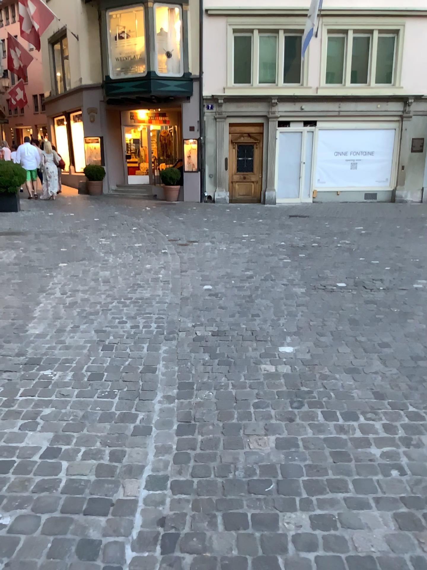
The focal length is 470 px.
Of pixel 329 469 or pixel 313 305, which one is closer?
pixel 329 469

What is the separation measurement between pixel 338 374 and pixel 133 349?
1370 millimetres

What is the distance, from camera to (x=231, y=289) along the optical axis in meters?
4.69

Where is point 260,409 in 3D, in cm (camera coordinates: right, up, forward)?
(25, -68, 247)

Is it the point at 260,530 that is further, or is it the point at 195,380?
the point at 195,380

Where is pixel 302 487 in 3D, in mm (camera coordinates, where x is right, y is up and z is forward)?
(356, -825, 1868)

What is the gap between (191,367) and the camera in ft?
9.84

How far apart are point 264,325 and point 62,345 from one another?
4.99ft

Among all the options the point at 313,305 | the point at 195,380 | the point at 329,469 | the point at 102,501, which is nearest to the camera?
the point at 102,501

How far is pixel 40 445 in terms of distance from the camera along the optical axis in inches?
85.0

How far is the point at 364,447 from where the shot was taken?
2.11 m

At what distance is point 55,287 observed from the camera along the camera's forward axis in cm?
466

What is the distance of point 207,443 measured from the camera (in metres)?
2.19

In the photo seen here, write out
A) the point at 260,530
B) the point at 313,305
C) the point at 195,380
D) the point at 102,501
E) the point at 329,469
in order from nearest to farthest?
1. the point at 260,530
2. the point at 102,501
3. the point at 329,469
4. the point at 195,380
5. the point at 313,305

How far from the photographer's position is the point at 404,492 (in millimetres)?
1823

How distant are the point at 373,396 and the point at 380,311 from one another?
1568mm

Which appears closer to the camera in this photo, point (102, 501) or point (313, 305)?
point (102, 501)

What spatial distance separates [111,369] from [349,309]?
2143 mm

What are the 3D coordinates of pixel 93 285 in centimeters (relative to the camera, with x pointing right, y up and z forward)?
(-120, -6, 476)

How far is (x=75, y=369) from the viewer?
293 centimetres

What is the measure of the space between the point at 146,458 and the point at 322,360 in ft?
4.63

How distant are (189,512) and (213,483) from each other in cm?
19

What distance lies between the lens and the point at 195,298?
14.5ft
